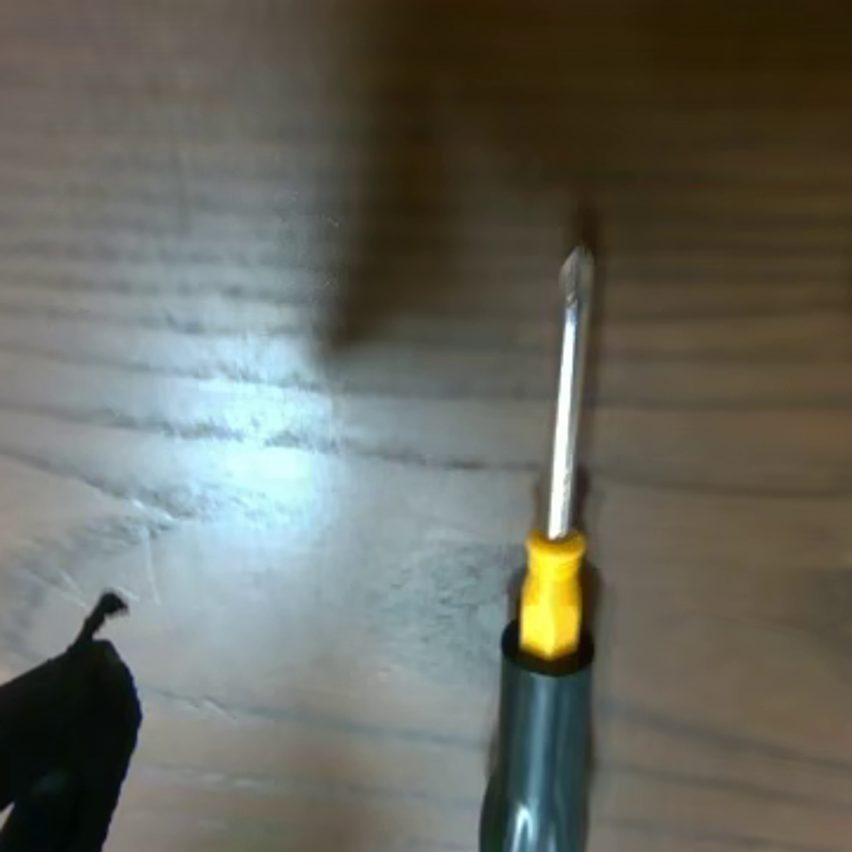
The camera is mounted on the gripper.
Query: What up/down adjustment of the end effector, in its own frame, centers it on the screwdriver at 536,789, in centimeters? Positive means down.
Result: 5.7
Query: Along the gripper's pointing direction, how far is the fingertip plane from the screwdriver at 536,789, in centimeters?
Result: 3.5
